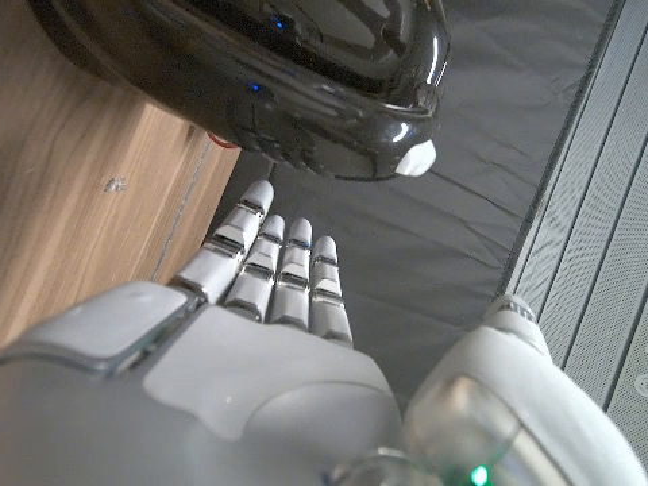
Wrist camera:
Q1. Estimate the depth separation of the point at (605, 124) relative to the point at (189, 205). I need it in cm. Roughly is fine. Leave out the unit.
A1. 99

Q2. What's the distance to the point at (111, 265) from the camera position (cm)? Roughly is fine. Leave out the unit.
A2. 33

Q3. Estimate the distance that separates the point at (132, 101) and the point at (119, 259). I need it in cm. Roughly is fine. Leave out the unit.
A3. 17

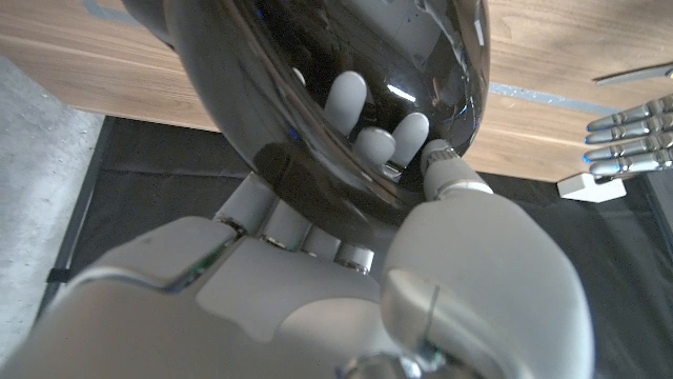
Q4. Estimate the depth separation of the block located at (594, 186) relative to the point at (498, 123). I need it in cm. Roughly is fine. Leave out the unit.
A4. 16

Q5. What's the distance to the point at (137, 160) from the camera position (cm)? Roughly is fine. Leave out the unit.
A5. 56

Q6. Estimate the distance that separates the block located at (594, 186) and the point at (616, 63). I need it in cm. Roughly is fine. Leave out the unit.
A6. 45

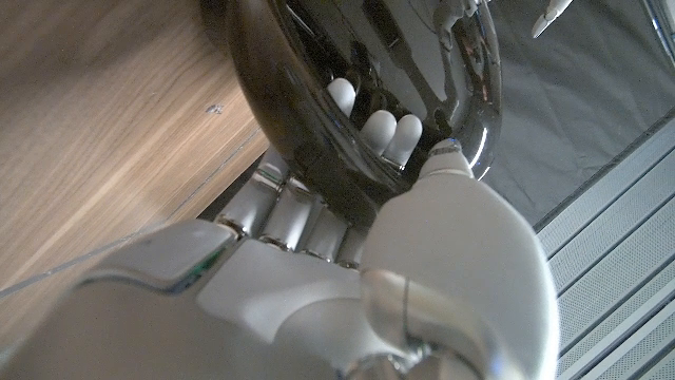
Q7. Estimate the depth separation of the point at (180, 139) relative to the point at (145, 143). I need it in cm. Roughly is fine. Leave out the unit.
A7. 5

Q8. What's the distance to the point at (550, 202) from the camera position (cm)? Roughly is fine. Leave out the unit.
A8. 87

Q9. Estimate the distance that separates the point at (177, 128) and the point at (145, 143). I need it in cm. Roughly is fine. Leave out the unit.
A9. 3

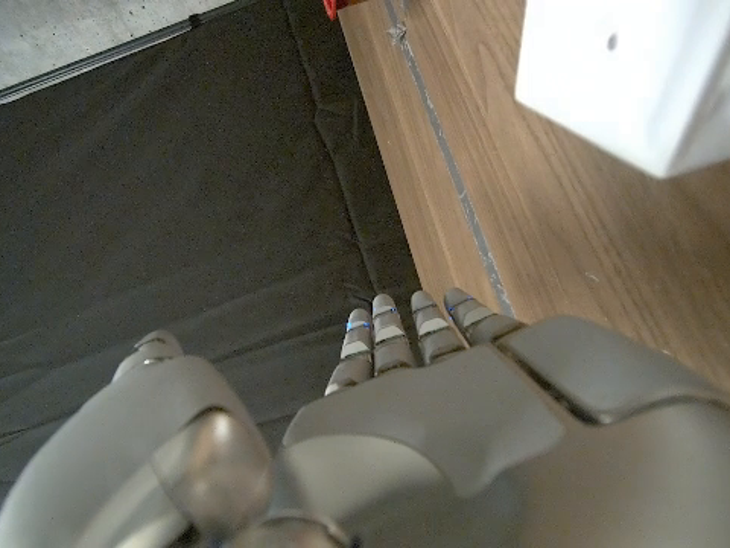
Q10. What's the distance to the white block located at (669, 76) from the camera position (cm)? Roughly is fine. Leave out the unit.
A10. 7

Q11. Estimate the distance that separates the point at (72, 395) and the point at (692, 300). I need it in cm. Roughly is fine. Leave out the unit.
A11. 76

